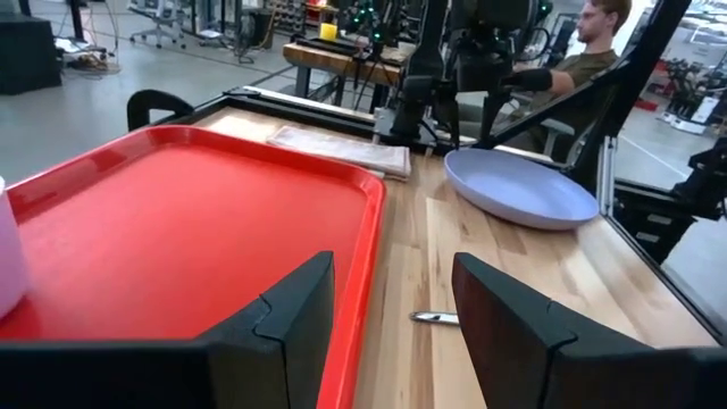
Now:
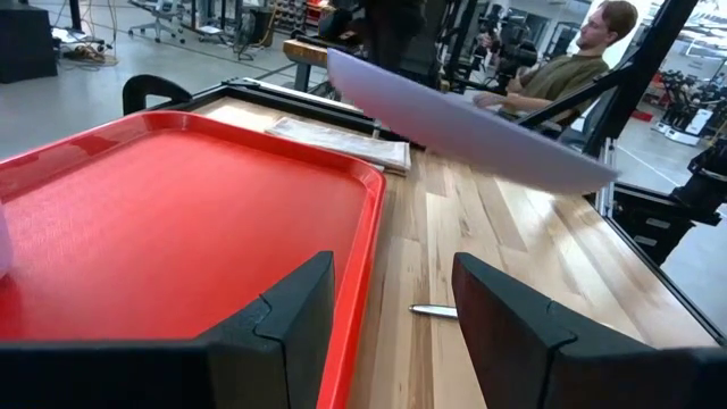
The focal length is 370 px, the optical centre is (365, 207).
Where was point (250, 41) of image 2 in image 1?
[250, 44]
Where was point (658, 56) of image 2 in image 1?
[656, 51]
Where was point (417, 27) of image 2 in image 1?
moved
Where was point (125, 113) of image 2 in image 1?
[130, 127]
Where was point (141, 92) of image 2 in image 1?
[144, 107]
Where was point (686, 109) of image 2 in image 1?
[692, 97]
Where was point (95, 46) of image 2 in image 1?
[98, 54]
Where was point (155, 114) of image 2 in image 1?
[158, 129]
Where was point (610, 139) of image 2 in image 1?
[609, 137]
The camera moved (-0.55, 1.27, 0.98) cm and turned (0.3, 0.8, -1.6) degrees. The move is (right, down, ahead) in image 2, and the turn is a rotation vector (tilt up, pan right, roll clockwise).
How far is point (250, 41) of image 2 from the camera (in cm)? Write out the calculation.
In image 1: (250, 44)
Lens distortion: small
Corrected for the turn = (250, 44) rotated by (-0.3, -0.8, 1.6) degrees = (249, 42)
Disparity in x = 249 - 250 = -1 px, too small to triangulate
Estimated depth ≈ 463.9 cm
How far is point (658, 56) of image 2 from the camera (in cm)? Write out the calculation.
In image 1: (656, 51)
Lens distortion: small
Corrected for the turn = (656, 51) rotated by (-0.3, -0.8, 1.6) degrees = (651, 63)
Disparity in x = 651 - 658 = -7 px, too small to triangulate
Estimated depth ≈ 60.9 cm
